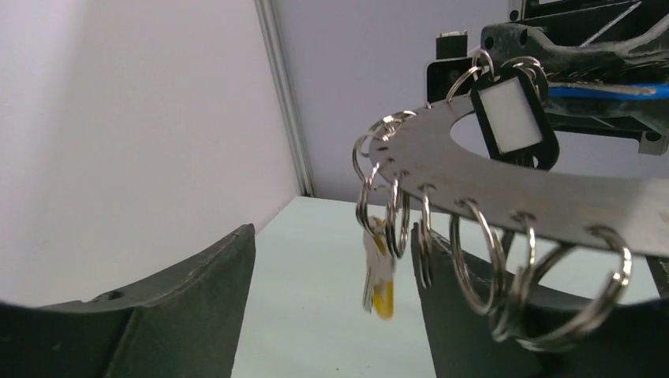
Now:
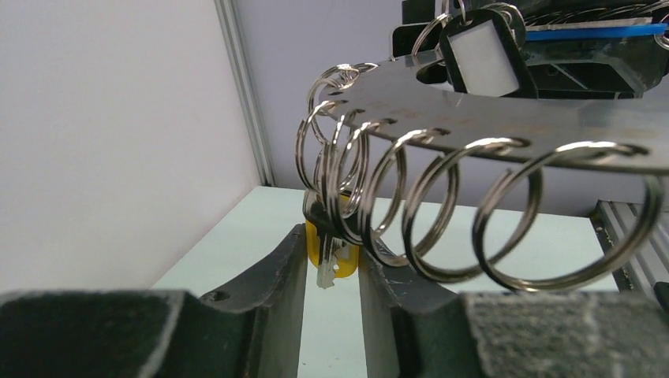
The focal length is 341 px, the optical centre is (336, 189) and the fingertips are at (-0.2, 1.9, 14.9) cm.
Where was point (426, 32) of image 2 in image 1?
[459, 82]
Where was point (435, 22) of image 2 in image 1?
[467, 74]
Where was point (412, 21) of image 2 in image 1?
[445, 57]
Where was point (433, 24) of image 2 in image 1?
[466, 76]
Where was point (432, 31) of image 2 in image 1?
[465, 82]
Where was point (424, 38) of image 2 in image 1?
[457, 87]
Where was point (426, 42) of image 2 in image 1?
[459, 91]
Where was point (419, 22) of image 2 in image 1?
[452, 57]
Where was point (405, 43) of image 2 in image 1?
[439, 81]
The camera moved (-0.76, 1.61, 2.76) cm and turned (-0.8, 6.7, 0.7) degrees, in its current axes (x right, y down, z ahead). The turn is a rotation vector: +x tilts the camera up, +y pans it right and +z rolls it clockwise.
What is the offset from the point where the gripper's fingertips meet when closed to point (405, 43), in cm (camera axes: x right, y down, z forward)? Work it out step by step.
In image 1: (439, 81)
Lens distortion: small
Corrected for the turn = (439, 81) rotated by (0.8, -6.7, -0.7) degrees = (396, 78)
Disparity in y = 78 - 43 = 35 px
Pixels from centre = 78 - 189 = -111 px
Depth = (focal length * move down - pixels from centre * move ahead) / disparity = (341 * 1.61 - (-111) * 2.76) / 35 = (549.01 - (-306.36)) / 35 = 855.37 / 35 = 24.4 cm
Right of the camera = (x - centre x) * depth / focal length = (405 - 336) * 24.4 / 341 = 4.9 cm
Down from the camera = (y - centre y) * depth / focal length = (43 - 189) * 24.4 / 341 = -10.4 cm
Offset = (right, down, depth) - fingertips = (4.9, -10.4, 24.4) - (-0.2, 1.9, 14.9) = (5.1, -12.3, 9.5) cm
Between the fingers? no
